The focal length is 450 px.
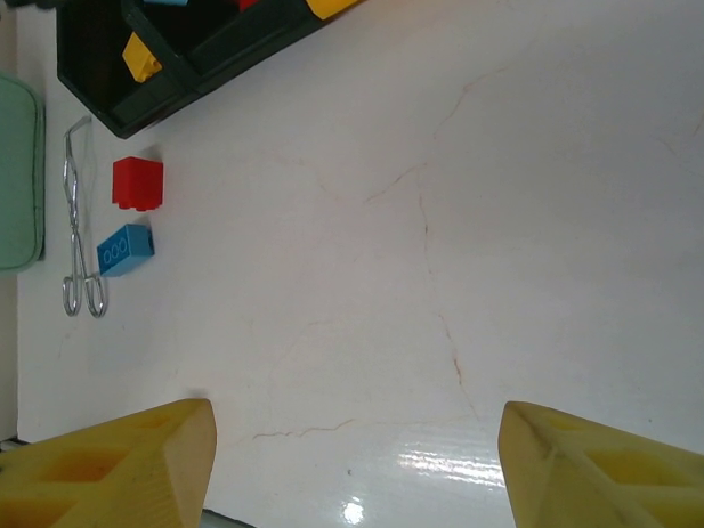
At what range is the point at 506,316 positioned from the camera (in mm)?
216

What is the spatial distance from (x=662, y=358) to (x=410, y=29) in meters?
0.209

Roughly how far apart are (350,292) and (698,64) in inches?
7.65

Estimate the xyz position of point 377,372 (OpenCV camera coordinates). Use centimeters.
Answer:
(1.5, 6.3, 26.1)

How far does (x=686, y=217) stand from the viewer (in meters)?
0.174

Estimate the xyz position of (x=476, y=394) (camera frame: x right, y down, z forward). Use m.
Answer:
(0.062, 0.065, 0.224)

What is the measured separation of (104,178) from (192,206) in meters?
0.176

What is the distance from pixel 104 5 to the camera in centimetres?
40.1

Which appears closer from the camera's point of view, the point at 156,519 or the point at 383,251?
the point at 156,519

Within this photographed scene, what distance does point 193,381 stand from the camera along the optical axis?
37.2cm

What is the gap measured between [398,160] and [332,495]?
209 millimetres

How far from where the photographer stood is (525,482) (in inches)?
3.23

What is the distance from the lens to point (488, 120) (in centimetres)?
22.4

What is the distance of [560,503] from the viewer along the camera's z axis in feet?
0.226

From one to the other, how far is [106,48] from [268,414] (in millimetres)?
351

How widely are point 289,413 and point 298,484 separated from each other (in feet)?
0.151

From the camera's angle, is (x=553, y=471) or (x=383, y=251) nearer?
(x=553, y=471)

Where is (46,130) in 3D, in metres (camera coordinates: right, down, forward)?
(-0.410, -0.179, 0.594)

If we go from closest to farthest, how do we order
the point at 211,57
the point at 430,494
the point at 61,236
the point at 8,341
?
the point at 430,494
the point at 211,57
the point at 61,236
the point at 8,341

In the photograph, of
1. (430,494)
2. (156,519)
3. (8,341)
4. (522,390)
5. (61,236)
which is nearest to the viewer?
(156,519)

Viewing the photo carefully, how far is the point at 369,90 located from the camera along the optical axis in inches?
10.62

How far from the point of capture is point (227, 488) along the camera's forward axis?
34.2cm

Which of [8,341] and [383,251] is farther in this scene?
[8,341]
